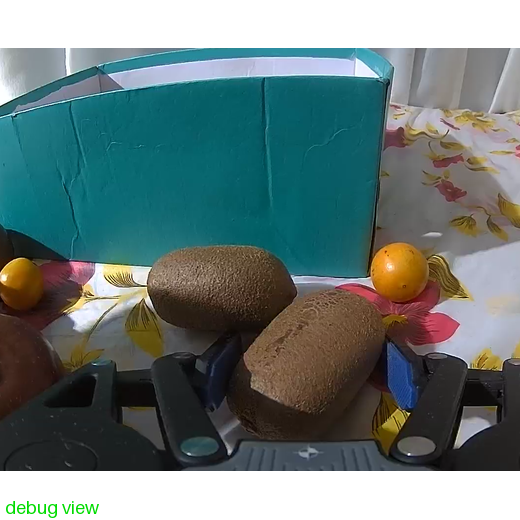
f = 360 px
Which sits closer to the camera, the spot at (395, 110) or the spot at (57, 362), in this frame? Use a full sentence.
Between the spot at (395, 110) and the spot at (57, 362), the one that comes first in depth is the spot at (57, 362).
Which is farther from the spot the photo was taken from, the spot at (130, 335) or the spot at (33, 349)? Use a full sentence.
Of the spot at (130, 335) and the spot at (33, 349), the camera is farther from the spot at (130, 335).
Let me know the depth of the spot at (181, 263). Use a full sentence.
The spot at (181, 263) appears at a camera distance of 6.2 inches.
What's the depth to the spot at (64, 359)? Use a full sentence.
In this image, the depth of the spot at (64, 359) is roughly 6.5 inches.
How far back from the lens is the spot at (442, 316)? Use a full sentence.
Relative to the camera, the spot at (442, 316) sits at a depth of 6.6 inches.
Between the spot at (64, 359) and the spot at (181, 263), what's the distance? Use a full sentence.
The 3D distance between the spot at (64, 359) and the spot at (181, 263) comes to 3.3 inches.
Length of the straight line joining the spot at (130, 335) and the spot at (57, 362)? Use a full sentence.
The distance of the spot at (130, 335) from the spot at (57, 362) is about 2.0 inches.
